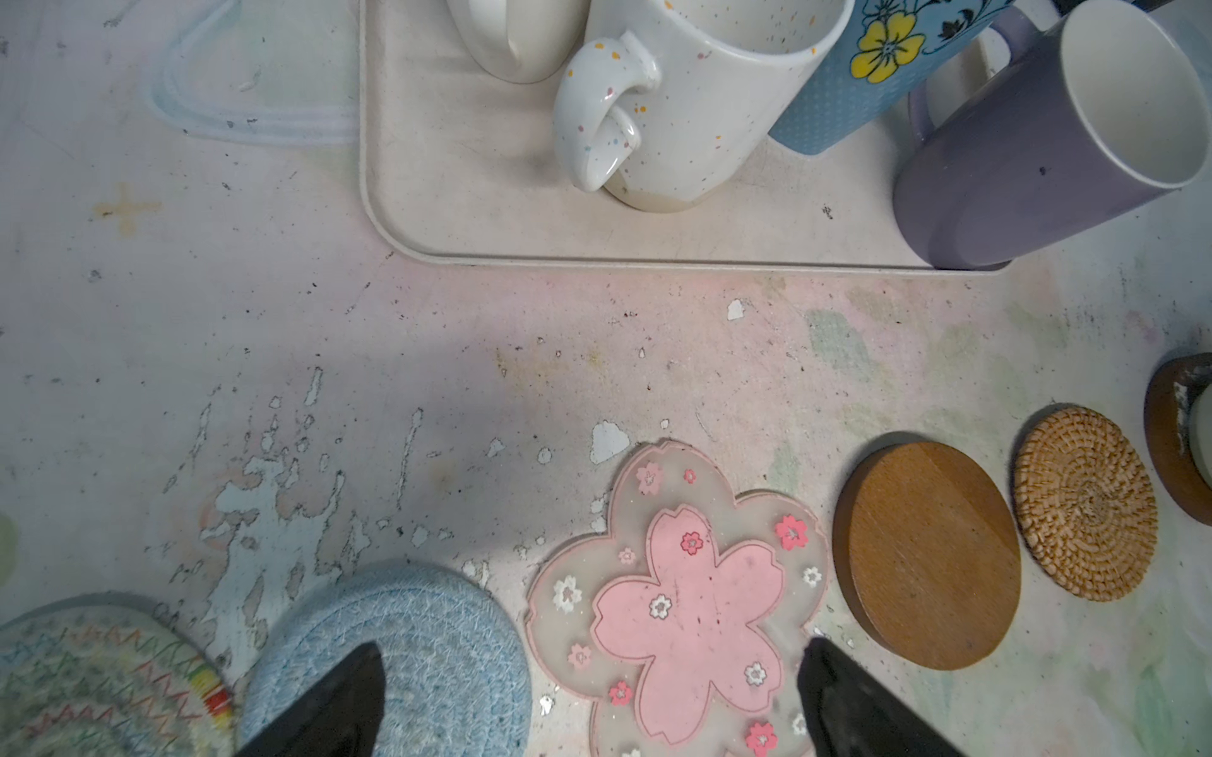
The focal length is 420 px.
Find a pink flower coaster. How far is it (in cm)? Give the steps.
Position in the image: (675, 605)
Edge pixels: (531, 588), (810, 616)
Span in pixels = √((810 - 531)² + (616 - 588)²) = 280 px
Physical span ≈ 14.3 cm
Depth = focal length × physical span / span in pixels = 420 × 14.3 / 280 = 21.4 cm
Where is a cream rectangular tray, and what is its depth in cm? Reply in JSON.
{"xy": [469, 195], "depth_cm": 21.1}
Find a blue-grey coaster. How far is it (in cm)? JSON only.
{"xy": [444, 634], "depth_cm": 18.1}
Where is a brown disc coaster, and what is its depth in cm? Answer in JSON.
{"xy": [923, 522], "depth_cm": 22.8}
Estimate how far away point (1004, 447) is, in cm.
26.1
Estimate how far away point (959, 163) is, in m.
0.224
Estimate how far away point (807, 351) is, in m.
0.242
